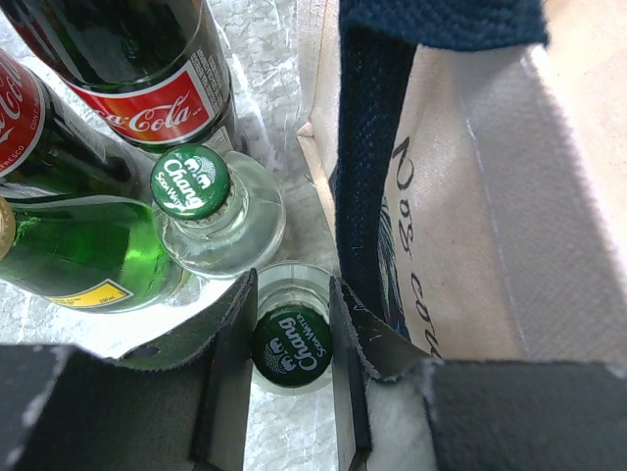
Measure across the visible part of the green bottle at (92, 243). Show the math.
Actual size ≈ 5.3 cm
Opposite edges: (89, 311), (94, 203)
Size in the image = √((94 - 89)² + (311 - 203)²) = 108 px
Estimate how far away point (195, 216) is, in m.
0.13
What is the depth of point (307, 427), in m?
0.28
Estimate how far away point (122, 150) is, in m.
0.27
